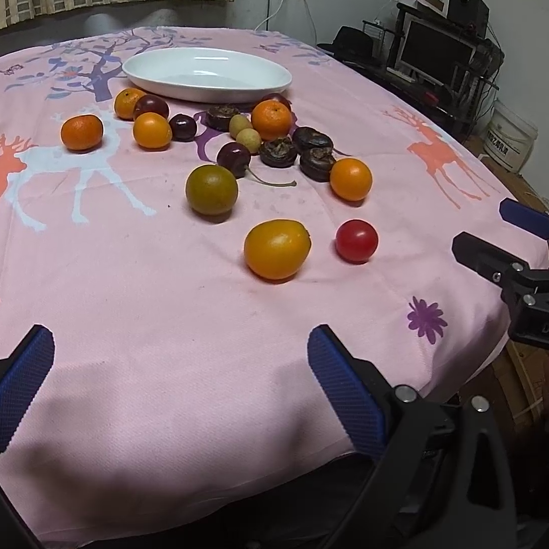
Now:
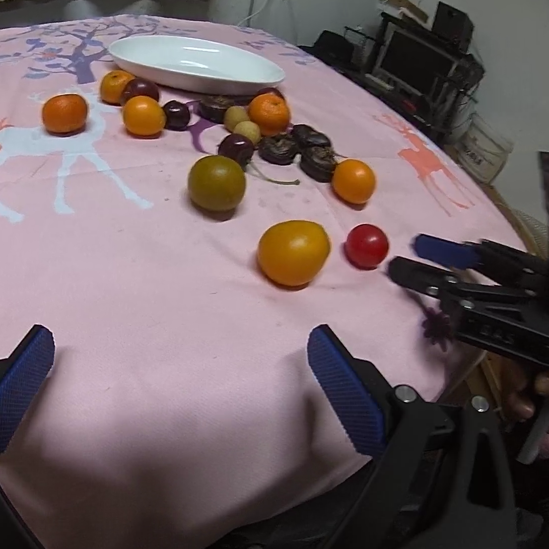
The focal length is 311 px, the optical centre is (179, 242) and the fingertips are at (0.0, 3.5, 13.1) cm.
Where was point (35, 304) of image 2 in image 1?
[52, 300]
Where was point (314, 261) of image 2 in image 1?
[293, 256]
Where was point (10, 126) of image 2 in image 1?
[34, 146]
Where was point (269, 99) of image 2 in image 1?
[270, 106]
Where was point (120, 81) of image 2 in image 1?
[132, 98]
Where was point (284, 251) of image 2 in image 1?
[264, 249]
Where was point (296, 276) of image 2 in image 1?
[277, 270]
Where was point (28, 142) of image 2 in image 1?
[50, 160]
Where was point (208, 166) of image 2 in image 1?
[200, 175]
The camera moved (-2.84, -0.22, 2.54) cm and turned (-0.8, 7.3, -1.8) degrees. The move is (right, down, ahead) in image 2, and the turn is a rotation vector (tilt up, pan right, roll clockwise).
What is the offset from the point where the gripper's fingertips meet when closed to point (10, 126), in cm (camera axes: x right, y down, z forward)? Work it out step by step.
In image 1: (34, 146)
Lens distortion: too large to triangulate
Depth ≈ 25.2 cm
Right of the camera ≈ -16.3 cm
Down from the camera ≈ -11.2 cm
Offset = (right, down, depth) − fingertips = (-16.3, -11.2, 25.2) − (0.0, 3.5, 13.1) = (-16.3, -14.7, 12.1) cm
Is that point where the fingertips would close? no
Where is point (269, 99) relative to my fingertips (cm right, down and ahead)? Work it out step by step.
In image 1: (270, 106)
Lens distortion: large, but it mostly cancels out here
Without the rotation = (270, 106) rotated by (0.8, -7.3, 1.8) degrees = (233, 107)
Shift in x = 233 − 269 = -36 px
Pixels from centre = 233 − 179 = 54 px
Depth = (focal length × move right − pixels from centre × move ahead) ÷ shift = (311 × (-2.84) − 54 × 2.54) ÷ (-36) = (-883.24 − 137.16) ÷ (-36) = -1020.4 ÷ (-36) = 28.3 cm
Right of the camera ≈ 9.2 cm
Down from the camera ≈ -14.5 cm
Offset = (right, down, depth) − fingertips = (9.2, -14.5, 28.3) − (0.0, 3.5, 13.1) = (9.2, -18.0, 15.2) cm
Is that point where the fingertips would close? no
